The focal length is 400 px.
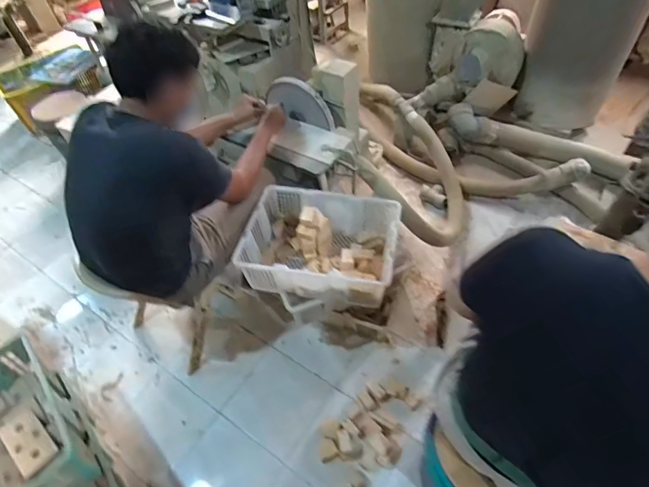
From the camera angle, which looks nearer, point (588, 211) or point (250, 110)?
point (250, 110)

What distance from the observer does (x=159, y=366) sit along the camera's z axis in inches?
61.45

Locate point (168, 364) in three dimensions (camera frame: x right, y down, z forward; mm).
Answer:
(-617, 477, 1564)

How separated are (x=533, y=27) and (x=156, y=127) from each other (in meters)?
2.218

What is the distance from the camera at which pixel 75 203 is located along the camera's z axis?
1114 millimetres

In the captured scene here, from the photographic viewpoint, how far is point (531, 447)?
2.217ft

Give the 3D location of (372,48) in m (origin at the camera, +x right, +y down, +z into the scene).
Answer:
(0.308, -1.246, 2.528)

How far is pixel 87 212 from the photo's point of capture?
1.124 m

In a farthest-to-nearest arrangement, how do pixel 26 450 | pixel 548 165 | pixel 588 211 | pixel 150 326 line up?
pixel 548 165
pixel 588 211
pixel 150 326
pixel 26 450

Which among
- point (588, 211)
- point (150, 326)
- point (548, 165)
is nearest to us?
point (150, 326)

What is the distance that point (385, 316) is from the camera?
152.3cm

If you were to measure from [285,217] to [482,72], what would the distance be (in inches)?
54.20

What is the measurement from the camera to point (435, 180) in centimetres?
198.2

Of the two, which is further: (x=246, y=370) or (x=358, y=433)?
(x=246, y=370)

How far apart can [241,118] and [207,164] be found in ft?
1.311

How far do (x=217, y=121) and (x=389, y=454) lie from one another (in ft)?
4.300

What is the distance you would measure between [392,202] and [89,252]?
95.4 centimetres

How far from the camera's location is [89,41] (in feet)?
7.364

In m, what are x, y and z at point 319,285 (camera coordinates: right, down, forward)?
(-0.014, 0.130, 1.228)

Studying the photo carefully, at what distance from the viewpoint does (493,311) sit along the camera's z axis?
0.707 meters

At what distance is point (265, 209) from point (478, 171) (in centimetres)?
118.9

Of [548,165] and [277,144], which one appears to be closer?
[277,144]

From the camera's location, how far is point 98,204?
43.94 inches
